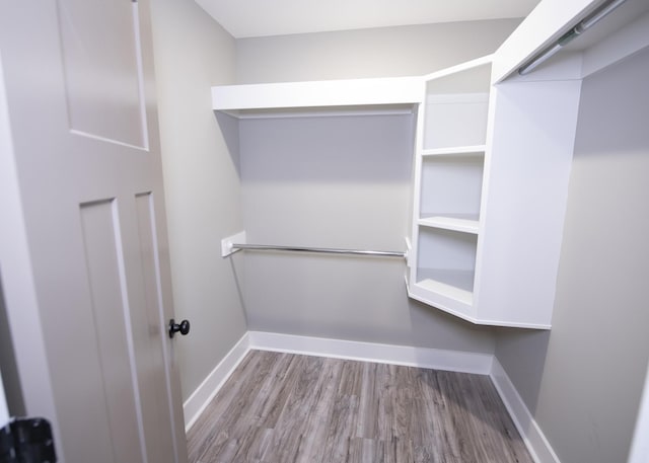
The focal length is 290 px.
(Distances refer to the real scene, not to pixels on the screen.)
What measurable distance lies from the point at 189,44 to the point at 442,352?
8.27 ft

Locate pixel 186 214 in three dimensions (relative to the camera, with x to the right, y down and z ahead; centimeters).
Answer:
(-75, -9, 158)

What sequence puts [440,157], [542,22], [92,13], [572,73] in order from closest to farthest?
[92,13] < [542,22] < [572,73] < [440,157]

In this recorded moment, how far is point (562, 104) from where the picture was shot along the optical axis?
1.24 m

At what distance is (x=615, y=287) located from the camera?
101 cm

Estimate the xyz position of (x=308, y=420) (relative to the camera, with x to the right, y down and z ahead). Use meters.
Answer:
(-0.09, 1.09, 1.69)

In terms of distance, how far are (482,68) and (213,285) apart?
194cm

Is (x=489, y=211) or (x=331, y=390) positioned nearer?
(x=489, y=211)

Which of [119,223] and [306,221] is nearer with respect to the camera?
[119,223]

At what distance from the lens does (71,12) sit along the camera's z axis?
620 mm

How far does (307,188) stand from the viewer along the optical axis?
2145 mm

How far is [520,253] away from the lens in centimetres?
138

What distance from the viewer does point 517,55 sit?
1105 millimetres

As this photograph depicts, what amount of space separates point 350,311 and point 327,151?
120 centimetres

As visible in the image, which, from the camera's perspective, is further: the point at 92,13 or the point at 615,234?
the point at 615,234

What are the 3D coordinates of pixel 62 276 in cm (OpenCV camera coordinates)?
(-51, 9, 57)

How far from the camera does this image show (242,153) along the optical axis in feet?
7.13

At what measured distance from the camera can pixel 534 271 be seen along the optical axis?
1.37 meters

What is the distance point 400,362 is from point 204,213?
1.75 metres

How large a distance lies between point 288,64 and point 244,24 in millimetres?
339

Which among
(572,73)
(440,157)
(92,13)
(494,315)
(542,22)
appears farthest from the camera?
(440,157)

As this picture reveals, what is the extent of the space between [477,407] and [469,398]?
77mm

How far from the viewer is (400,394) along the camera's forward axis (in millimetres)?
1897
